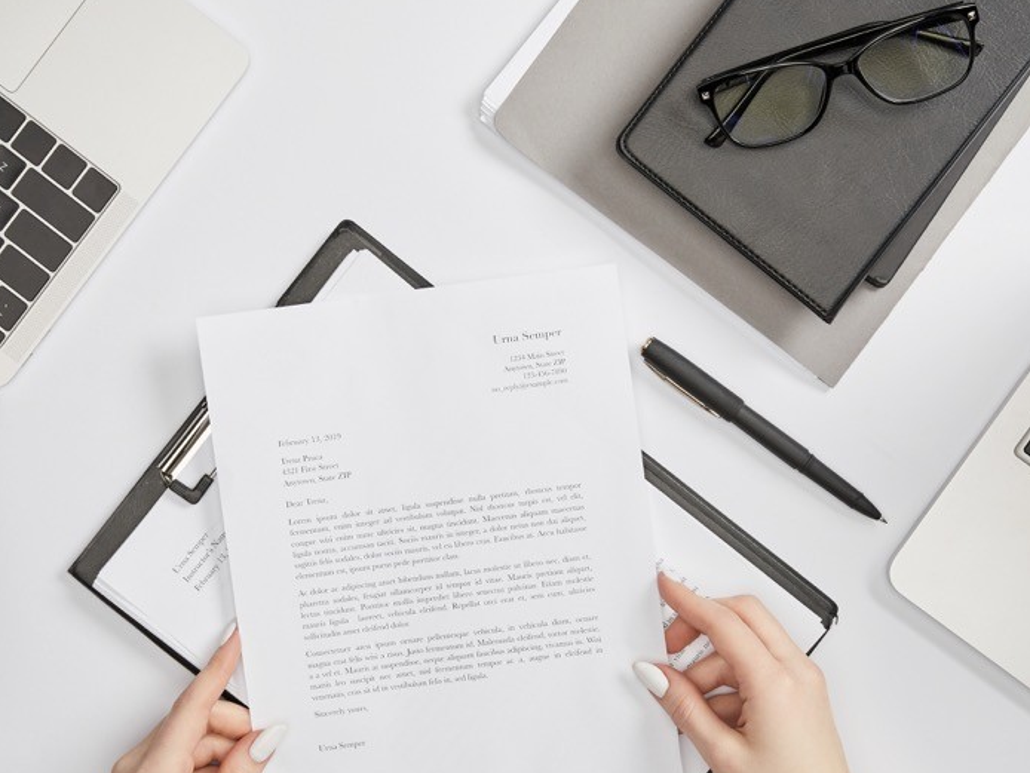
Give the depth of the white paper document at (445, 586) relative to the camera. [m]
I'd estimate 0.71 m.
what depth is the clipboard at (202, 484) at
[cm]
Depth: 72 cm.
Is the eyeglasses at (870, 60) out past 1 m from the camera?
no
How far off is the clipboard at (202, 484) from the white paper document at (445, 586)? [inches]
Estimated: 5 in.
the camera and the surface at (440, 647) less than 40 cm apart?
no
